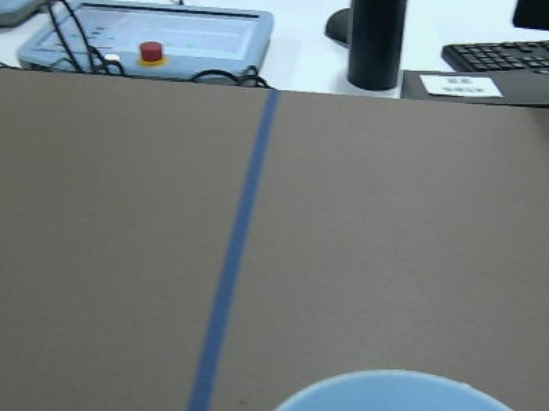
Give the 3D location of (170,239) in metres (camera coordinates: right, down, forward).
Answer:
(-0.065, 0.022, 0.411)

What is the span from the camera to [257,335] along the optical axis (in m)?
0.344

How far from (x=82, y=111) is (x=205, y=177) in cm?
14.2

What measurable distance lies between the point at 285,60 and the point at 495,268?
57.3 cm

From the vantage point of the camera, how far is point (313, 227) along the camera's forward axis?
0.422m

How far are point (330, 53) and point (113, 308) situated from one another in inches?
25.45

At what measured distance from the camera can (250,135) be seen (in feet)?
1.702

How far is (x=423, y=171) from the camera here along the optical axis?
18.84 inches

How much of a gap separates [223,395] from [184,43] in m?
0.628

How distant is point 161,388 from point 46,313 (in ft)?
0.280

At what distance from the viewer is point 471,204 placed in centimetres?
44.5

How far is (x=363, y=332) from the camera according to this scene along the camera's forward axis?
345mm

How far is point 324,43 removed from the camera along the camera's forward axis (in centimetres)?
94.9

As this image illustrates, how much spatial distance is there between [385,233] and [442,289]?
60mm

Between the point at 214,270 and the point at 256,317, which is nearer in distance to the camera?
the point at 256,317

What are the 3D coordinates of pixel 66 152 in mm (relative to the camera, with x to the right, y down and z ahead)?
(-154, -39, 494)

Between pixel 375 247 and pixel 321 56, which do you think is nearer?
pixel 375 247

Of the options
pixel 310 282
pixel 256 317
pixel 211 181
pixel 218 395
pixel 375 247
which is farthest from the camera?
pixel 211 181

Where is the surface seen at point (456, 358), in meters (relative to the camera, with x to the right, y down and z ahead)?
(0.096, 0.081, 0.330)

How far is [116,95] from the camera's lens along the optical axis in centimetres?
56.9

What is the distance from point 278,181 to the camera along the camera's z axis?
0.465 meters

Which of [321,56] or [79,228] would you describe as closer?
[79,228]

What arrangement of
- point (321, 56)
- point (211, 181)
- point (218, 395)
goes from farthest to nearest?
point (321, 56)
point (211, 181)
point (218, 395)
